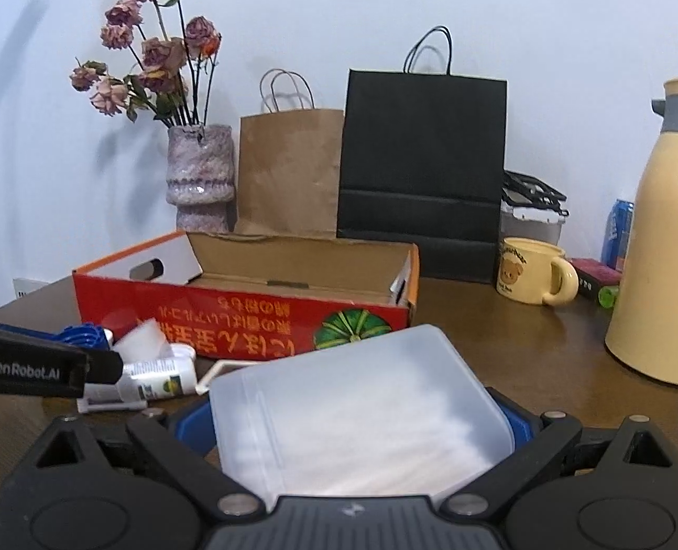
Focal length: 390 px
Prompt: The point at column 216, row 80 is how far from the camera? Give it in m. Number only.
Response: 0.705

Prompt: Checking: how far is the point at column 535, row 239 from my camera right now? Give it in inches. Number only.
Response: 21.9

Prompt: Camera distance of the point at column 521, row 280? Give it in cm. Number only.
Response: 49.2

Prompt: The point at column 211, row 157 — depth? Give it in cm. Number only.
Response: 64.5

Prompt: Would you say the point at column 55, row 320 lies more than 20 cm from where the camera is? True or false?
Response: True

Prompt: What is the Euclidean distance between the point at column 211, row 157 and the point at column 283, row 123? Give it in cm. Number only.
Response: 14.0

